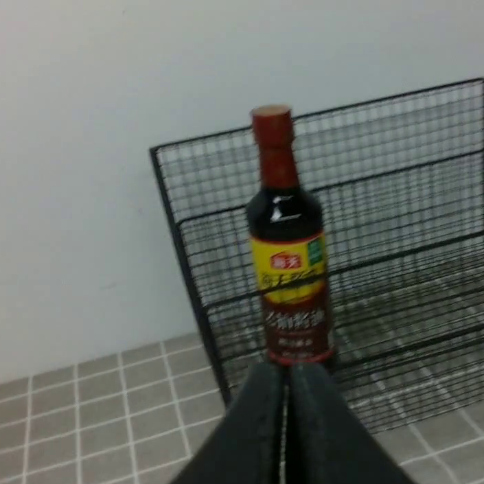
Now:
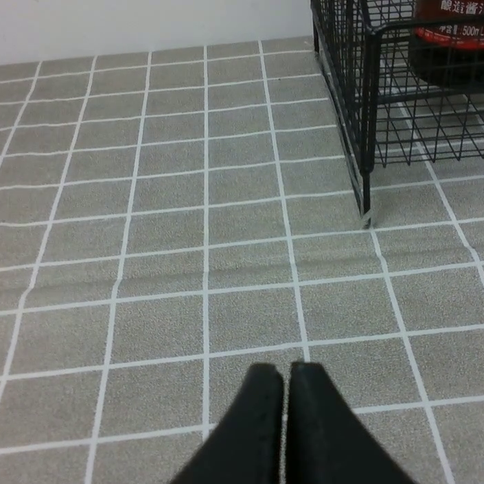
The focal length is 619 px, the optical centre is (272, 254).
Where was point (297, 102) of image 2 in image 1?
[195, 402]
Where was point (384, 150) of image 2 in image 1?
hidden
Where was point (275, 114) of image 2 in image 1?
[179, 417]
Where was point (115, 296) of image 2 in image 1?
out of view
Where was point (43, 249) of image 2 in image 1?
out of view
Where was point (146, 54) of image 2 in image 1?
[69, 372]
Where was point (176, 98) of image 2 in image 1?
[98, 414]
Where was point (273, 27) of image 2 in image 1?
[168, 332]
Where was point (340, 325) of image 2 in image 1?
out of view
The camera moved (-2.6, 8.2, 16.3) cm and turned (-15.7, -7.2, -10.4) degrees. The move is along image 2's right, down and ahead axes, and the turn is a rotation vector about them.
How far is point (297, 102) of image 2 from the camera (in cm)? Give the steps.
Match in image 1: (195, 402)
Lens distortion: small
With the camera's turn undone = (195, 402) rotated by (15.7, 7.2, 10.4) degrees = (265, 221)
Parallax in y = 221 − 102 = 119 px
Pixels from centre = 221 − 254 = -33 px
Depth = (focal length × move down − pixels from centre × move ahead) ÷ parallax = (619 × 8.2 − (-33) × 16.3) ÷ 119 = (5075.8 − (-537.9)) ÷ 119 = 5613.7 ÷ 119 = 47.2 cm
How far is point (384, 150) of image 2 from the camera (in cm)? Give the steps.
Match in image 1: hidden, so can't triangulate
Depth ≈ 41.0 cm
